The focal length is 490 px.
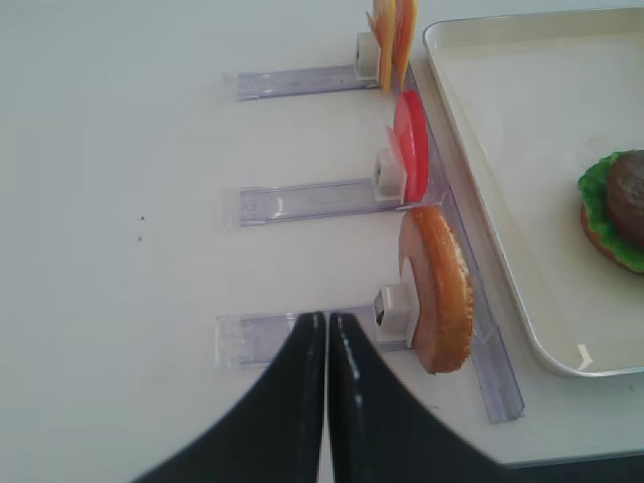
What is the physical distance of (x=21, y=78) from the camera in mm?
528

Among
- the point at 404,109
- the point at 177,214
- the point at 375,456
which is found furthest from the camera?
the point at 177,214

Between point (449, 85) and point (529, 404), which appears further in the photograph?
point (449, 85)

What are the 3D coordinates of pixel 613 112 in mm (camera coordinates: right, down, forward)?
(254, -93, 436)

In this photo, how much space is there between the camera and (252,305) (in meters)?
0.359

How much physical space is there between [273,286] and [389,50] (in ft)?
0.750

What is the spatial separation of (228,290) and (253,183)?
102mm

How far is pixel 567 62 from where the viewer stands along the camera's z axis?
478 millimetres

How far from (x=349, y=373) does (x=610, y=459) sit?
0.878 feet

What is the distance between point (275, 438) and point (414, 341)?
249mm

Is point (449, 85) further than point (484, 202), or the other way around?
point (449, 85)

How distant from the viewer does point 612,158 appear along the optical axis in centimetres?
36.8

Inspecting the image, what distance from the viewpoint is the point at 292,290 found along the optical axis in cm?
36.4

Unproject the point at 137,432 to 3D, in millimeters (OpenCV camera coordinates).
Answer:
(-118, 136, 316)

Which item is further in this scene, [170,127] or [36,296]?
[170,127]

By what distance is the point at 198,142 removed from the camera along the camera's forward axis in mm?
460

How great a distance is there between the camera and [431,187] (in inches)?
15.75

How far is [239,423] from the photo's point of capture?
7.1 cm

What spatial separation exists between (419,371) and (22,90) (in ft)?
1.588

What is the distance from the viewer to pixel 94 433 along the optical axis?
0.318 m

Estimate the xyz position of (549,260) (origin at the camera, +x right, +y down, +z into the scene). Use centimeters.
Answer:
(16.4, 3.0, 35.8)

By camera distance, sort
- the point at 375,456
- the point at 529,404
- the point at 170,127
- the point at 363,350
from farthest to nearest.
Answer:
the point at 170,127 → the point at 529,404 → the point at 363,350 → the point at 375,456

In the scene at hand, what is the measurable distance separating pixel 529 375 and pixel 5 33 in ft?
2.116
